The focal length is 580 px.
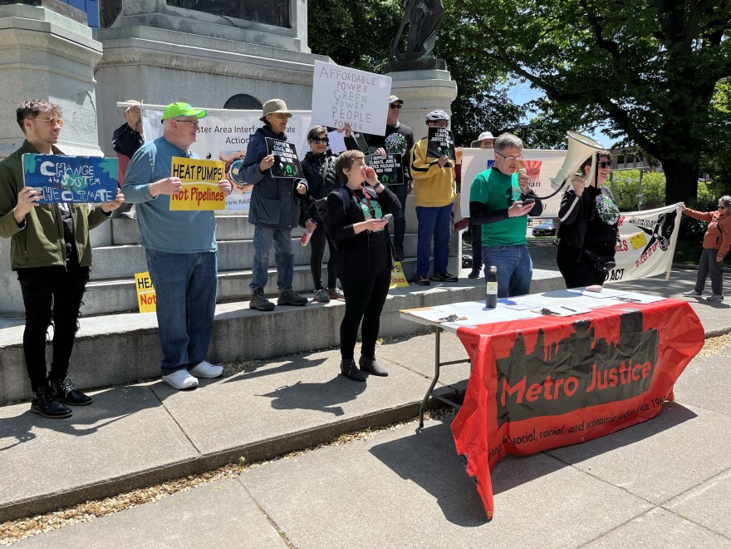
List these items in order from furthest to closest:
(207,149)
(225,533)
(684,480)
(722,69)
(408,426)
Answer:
1. (722,69)
2. (207,149)
3. (408,426)
4. (684,480)
5. (225,533)

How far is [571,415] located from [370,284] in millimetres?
1802

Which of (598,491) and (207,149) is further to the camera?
(207,149)

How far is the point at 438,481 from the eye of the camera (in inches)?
137

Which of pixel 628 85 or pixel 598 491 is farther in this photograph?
pixel 628 85

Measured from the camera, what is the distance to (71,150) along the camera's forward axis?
533 cm

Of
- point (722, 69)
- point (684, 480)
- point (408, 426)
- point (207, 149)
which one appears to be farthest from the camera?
point (722, 69)

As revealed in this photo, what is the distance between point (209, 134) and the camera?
6.84m

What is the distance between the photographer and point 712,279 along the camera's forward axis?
9.57 m

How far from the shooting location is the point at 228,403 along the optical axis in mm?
4285

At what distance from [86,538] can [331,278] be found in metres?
3.67

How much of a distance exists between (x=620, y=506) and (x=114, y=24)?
8.27 meters

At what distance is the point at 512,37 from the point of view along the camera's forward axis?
19938mm

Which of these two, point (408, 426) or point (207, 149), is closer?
point (408, 426)

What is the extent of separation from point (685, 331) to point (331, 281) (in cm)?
332

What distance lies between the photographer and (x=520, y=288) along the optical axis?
5316mm

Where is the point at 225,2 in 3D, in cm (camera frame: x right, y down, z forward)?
(-198, -383, 816)

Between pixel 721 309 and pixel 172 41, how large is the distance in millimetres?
8713

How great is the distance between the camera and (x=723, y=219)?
30.4ft

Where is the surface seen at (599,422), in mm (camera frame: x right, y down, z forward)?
(1667, 1057, 4121)

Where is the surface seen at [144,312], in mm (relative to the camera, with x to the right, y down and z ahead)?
(-2058, 353, 5395)

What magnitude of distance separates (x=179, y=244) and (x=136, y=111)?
2.59m

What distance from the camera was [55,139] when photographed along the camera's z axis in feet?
12.5
